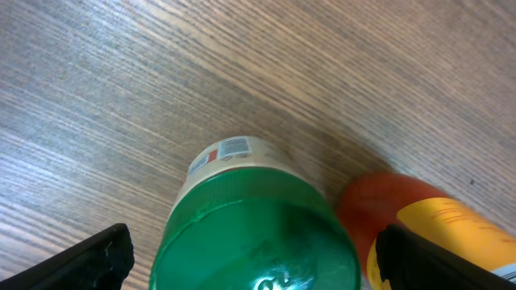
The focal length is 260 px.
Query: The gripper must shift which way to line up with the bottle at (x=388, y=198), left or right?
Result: Right, I think.
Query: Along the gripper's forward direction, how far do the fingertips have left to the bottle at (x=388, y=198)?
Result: Close to 1.5 in.
